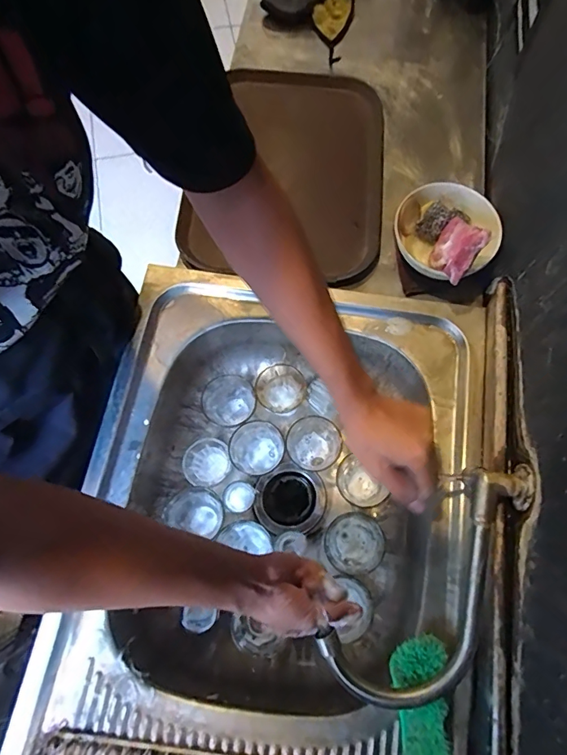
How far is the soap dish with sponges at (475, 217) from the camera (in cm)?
64.7
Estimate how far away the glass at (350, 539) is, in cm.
63.2
